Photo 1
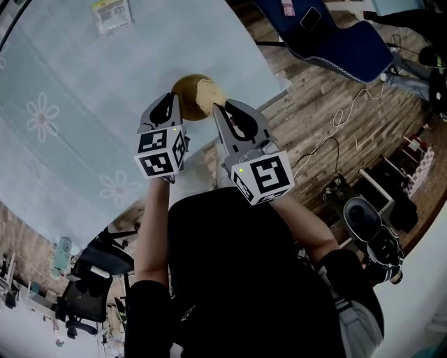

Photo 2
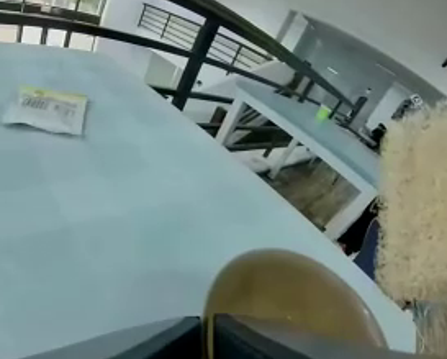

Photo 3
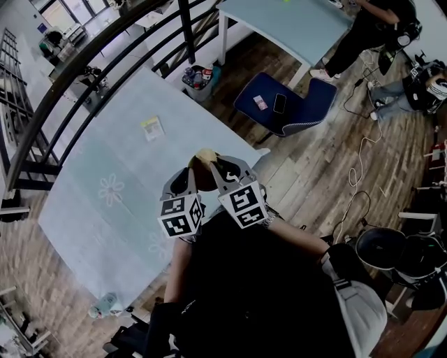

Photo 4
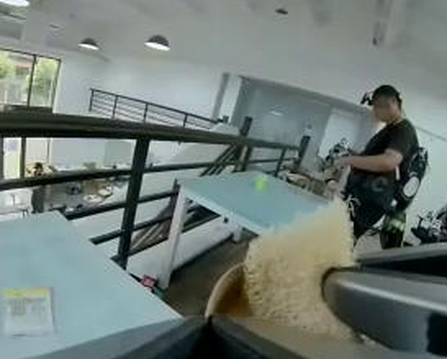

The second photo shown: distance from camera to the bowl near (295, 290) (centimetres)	14.2
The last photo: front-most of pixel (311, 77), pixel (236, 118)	pixel (311, 77)
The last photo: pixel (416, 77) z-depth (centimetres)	387.9
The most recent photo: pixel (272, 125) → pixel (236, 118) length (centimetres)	90.4
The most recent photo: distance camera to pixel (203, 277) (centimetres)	173.2
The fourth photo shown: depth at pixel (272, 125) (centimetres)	586.4
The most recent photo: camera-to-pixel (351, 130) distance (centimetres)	511.6
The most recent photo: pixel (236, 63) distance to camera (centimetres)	527.9
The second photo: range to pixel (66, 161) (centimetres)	19.7
